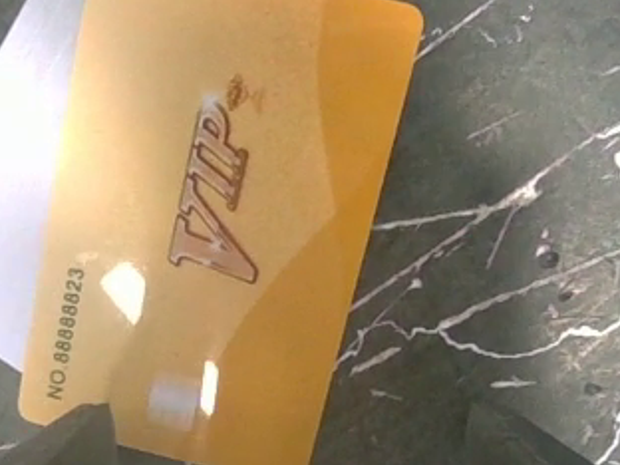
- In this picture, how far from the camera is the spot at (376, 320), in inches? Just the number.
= 5.9
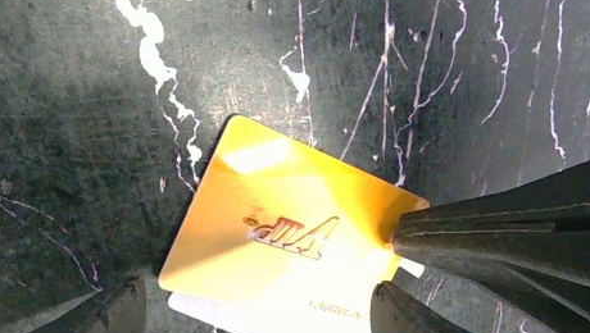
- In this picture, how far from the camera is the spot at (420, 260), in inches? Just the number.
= 7.3
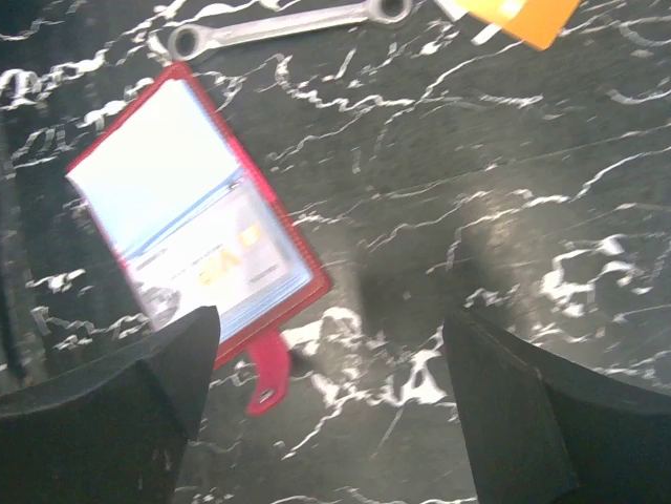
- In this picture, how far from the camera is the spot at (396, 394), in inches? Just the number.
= 9.3
